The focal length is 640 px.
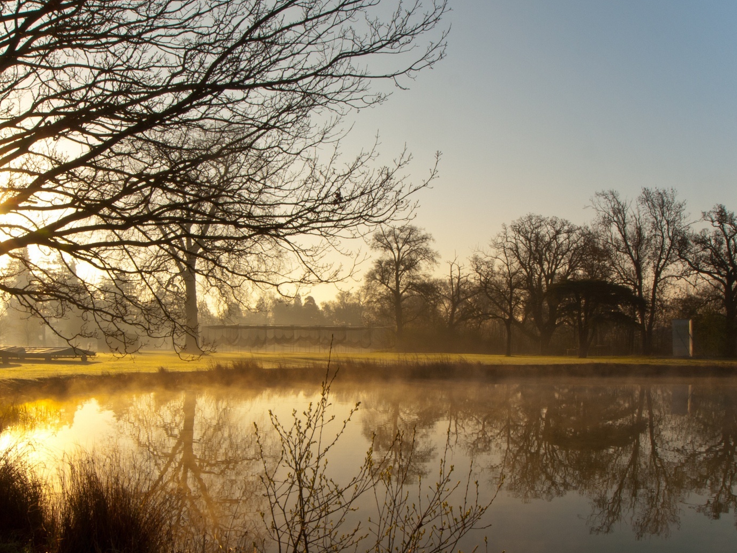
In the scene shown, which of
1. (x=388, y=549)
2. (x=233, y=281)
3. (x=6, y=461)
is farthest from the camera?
(x=233, y=281)

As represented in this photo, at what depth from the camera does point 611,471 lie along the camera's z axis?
8.17 meters

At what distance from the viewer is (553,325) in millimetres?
41065

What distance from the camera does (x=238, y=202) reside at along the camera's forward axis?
6.16 m

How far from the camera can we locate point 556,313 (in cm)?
3981

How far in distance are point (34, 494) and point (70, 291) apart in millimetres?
3354

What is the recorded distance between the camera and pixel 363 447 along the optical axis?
9199 mm

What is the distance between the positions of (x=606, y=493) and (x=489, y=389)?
416 inches

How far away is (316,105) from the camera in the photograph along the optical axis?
6.41 metres

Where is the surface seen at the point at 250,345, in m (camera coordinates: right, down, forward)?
(-7.41, 4.35, 39.94)

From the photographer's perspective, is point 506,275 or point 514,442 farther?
point 506,275

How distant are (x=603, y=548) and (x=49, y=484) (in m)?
4.79

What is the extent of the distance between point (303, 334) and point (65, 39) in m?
37.8

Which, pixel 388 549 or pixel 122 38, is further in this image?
pixel 122 38

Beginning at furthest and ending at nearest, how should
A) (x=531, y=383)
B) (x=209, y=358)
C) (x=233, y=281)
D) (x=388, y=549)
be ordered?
(x=209, y=358), (x=531, y=383), (x=233, y=281), (x=388, y=549)

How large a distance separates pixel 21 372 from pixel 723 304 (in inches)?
1290

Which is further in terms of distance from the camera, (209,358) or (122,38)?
(209,358)

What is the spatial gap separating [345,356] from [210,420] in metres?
15.6

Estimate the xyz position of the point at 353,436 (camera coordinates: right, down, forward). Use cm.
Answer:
(-23, 251, 1002)

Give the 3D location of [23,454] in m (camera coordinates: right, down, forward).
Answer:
(-3.27, 1.69, 6.00)

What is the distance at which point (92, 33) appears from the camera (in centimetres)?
585

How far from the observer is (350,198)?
627cm

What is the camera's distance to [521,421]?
11839 mm
